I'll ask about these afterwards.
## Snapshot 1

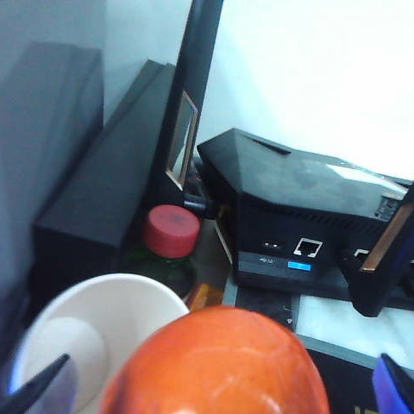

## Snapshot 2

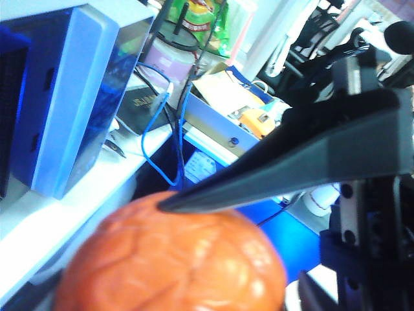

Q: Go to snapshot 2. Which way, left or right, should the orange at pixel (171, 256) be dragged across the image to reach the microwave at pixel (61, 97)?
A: Left.
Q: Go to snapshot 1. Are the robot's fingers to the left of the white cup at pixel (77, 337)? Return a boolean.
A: False
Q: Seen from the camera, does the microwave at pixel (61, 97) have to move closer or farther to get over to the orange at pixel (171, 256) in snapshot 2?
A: Closer.
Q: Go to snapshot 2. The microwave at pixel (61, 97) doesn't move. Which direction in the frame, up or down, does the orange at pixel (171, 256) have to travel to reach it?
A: Up.
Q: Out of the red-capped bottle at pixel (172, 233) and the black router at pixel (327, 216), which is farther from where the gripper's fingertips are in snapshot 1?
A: The black router.
